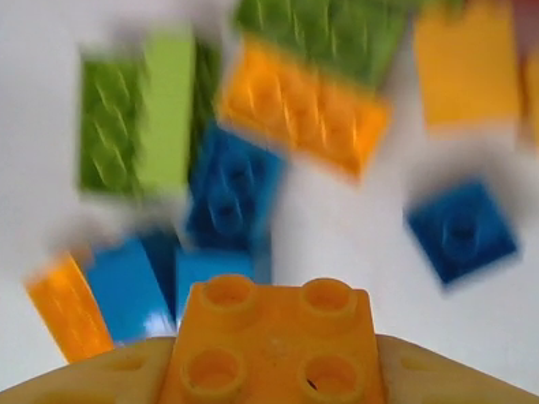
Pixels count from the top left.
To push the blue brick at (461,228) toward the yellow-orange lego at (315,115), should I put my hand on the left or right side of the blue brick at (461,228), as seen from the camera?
right
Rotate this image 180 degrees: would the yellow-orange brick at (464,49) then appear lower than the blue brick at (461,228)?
yes
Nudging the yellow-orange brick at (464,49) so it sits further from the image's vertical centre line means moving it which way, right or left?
right
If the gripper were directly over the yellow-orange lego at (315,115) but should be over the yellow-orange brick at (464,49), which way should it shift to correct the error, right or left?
right
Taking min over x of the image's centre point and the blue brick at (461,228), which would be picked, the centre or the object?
the centre
